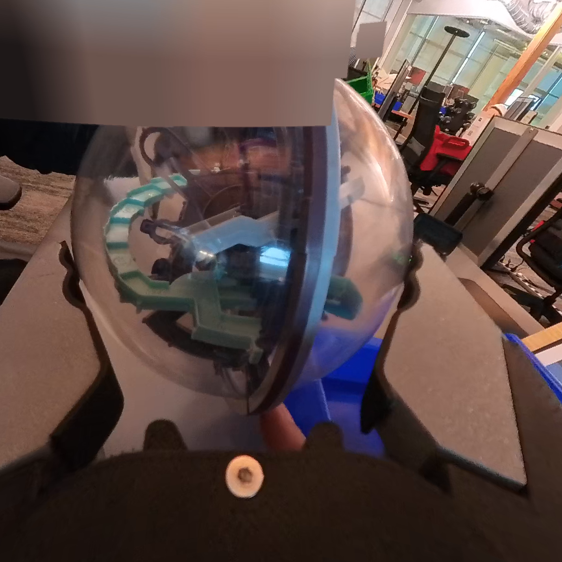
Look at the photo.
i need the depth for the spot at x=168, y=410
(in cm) The depth is 24.1 cm.
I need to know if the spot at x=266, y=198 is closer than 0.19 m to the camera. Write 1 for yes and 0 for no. 1
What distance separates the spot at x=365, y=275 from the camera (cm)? Maybe 10.8 cm.
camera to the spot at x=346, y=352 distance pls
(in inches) Looks like 4.8 in.
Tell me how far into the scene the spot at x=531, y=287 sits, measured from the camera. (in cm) Maybe 280.3 cm.
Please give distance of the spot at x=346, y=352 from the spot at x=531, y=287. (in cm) I get 330.1 cm.
